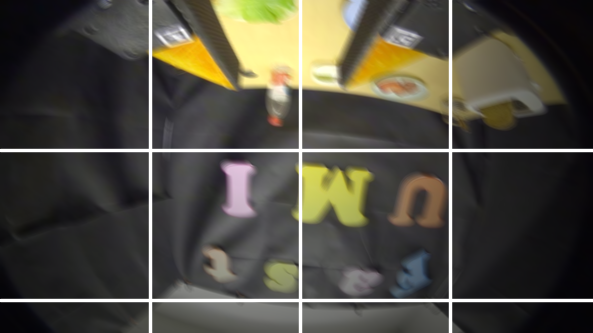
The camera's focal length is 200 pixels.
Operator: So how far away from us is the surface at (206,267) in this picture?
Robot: 99.5 centimeters
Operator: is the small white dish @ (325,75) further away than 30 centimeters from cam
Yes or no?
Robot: yes
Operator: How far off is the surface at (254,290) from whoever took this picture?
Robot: 99.8 centimeters
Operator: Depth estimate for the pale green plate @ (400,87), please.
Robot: 60.4 centimeters
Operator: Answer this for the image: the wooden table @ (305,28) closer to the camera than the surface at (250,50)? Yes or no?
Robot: yes
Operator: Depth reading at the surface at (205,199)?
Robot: 97.8 centimeters
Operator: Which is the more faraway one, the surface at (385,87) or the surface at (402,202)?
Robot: the surface at (402,202)
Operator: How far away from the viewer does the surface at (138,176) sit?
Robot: 72.5 centimeters
